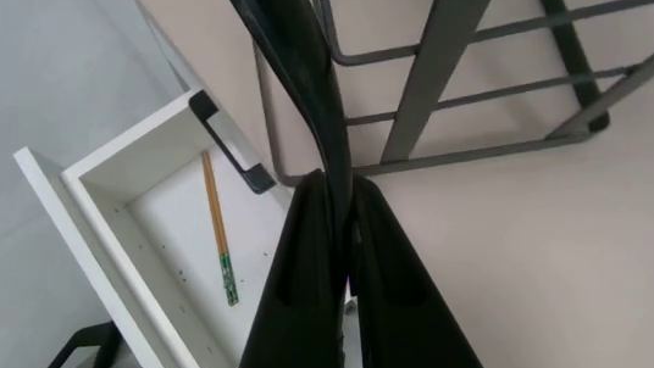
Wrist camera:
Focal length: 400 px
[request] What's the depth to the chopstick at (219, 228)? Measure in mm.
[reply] 587 millimeters.
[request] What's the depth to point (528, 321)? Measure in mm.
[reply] 171 millimeters.
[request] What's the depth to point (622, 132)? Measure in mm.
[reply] 202 millimeters.
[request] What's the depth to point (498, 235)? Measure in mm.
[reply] 181 millimeters.
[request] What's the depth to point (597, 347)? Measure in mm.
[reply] 169 millimeters.
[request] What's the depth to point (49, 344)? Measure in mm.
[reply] 880 millimeters.
